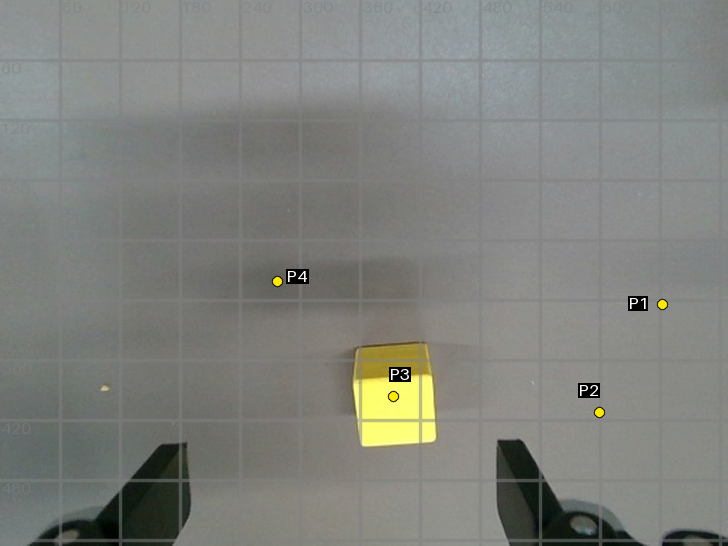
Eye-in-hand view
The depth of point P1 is 355 mm.
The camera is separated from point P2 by 384 mm.
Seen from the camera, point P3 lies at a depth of 332 mm.
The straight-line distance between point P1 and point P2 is 92 mm.
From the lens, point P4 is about 359 mm away.
